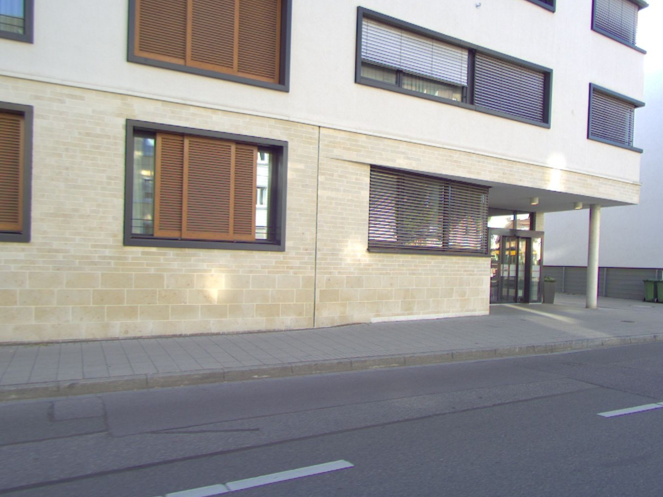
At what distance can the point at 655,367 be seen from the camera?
7749mm

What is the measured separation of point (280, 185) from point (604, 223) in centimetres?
1975

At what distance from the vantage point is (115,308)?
7747mm

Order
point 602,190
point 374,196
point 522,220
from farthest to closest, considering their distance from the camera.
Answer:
point 522,220 → point 602,190 → point 374,196

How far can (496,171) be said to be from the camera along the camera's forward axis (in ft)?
41.1

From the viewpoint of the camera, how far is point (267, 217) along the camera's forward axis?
955 cm

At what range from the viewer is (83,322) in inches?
296

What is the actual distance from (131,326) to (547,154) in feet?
38.1

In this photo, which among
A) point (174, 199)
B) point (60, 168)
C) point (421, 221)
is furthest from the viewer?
point (421, 221)

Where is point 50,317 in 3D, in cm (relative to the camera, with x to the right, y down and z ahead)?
(-456, 107, 730)

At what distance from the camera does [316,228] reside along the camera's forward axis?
9.69 metres

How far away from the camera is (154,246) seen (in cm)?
807

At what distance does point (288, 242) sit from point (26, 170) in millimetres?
4643

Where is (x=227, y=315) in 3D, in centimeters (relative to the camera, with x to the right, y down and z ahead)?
(-196, 120, 875)

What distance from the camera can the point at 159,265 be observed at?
816cm

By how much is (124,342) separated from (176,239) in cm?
196

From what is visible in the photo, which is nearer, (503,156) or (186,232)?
(186,232)

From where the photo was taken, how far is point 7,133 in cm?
719

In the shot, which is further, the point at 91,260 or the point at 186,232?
the point at 186,232

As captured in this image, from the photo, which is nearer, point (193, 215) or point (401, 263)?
point (193, 215)

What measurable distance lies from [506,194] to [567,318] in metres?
4.28

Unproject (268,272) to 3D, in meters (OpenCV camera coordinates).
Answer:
(-1.23, 0.45, 9.18)

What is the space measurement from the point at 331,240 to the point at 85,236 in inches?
185
